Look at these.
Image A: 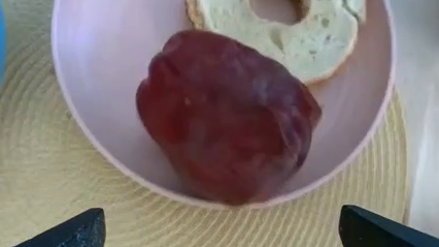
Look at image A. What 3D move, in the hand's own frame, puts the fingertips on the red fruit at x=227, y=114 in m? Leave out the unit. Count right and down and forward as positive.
0.003, -0.030, 0.026
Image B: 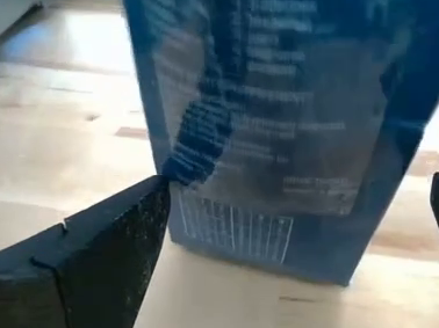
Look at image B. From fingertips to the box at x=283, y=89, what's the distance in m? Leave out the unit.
0.042
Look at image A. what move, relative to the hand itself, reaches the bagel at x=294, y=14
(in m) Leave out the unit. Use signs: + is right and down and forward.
0.052, -0.070, 0.125
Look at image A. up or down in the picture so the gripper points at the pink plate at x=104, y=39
up
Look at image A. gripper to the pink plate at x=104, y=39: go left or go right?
left
